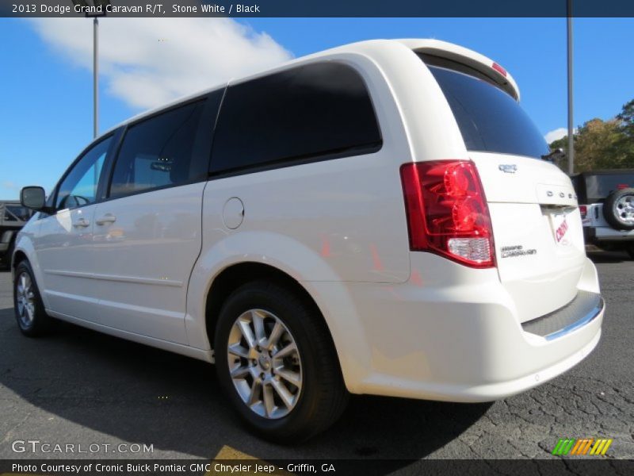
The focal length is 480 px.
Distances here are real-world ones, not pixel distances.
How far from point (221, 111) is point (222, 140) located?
0.66 feet

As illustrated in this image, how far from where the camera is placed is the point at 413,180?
6.34 feet

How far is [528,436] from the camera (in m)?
2.41

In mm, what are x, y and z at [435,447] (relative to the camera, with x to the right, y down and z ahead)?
(579, 1024, 2322)

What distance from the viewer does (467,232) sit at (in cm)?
190

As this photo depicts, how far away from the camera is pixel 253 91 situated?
8.95ft

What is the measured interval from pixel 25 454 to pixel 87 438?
28 centimetres

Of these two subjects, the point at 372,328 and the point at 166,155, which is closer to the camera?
the point at 372,328

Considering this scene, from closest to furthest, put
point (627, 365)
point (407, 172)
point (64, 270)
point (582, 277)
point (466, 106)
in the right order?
point (407, 172), point (466, 106), point (582, 277), point (627, 365), point (64, 270)

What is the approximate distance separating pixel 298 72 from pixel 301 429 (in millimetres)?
1803

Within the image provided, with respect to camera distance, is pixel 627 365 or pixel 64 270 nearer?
pixel 627 365

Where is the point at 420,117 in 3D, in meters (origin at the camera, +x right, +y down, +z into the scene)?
(0.44, -0.51, 2.01)

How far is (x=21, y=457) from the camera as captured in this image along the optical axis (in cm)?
236

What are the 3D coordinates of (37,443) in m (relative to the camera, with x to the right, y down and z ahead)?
(-1.47, 1.07, 2.49)

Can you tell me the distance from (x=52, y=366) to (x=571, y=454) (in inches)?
144

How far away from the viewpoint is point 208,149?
9.28ft

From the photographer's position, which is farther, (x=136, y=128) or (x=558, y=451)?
(x=136, y=128)

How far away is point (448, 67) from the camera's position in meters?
2.46

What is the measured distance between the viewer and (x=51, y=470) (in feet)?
7.36

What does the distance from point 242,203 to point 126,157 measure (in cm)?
163

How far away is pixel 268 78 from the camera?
2.67 m

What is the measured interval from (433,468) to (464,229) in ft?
3.59

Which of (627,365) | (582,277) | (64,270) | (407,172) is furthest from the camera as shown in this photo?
(64,270)
